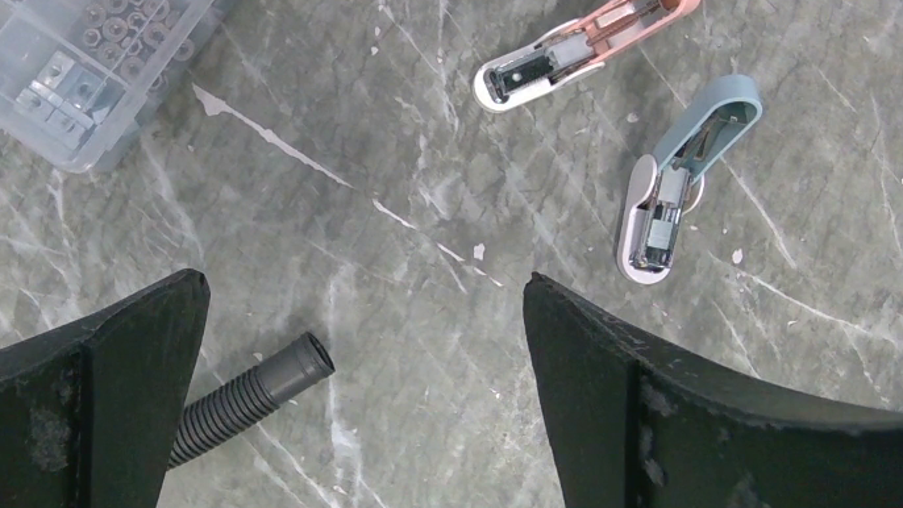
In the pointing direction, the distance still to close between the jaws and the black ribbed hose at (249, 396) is 0.024 metres.
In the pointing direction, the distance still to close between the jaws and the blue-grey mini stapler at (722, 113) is 0.115 metres.
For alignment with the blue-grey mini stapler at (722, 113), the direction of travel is right.
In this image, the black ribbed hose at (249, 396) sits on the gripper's left.
